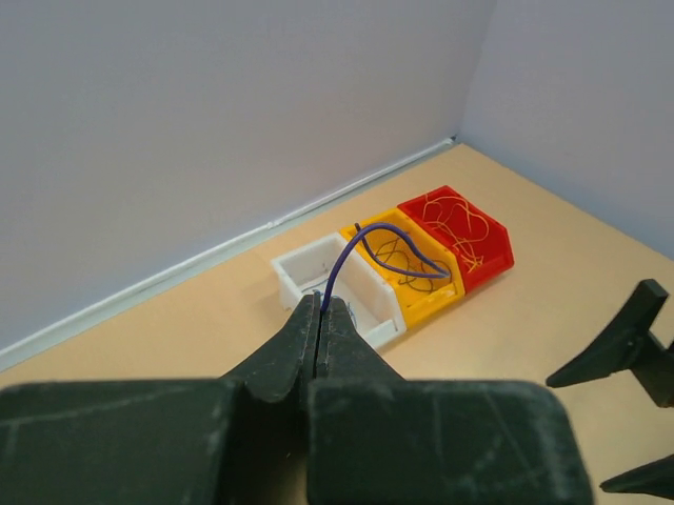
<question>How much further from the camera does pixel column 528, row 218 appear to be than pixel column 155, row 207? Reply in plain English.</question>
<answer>The distance from the camera to pixel column 528, row 218 exceeds that to pixel column 155, row 207 by 225 mm.</answer>
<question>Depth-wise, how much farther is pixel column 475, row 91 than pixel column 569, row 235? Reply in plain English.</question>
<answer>The extra depth of pixel column 475, row 91 over pixel column 569, row 235 is 151 mm.</answer>
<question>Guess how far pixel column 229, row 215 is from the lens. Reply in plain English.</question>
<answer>In this image, the depth of pixel column 229, row 215 is roughly 699 mm.</answer>
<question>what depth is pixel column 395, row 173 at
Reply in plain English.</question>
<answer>The camera is separated from pixel column 395, row 173 by 913 mm.</answer>
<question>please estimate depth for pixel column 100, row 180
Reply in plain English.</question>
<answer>The depth at pixel column 100, row 180 is 520 mm.</answer>
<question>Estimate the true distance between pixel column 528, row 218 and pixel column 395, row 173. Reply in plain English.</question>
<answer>Pixel column 395, row 173 lies at a distance from pixel column 528, row 218 of about 291 mm.</answer>
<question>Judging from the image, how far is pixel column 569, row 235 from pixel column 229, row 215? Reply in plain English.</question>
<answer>The distance separating pixel column 569, row 235 and pixel column 229, row 215 is roughly 640 mm.</answer>
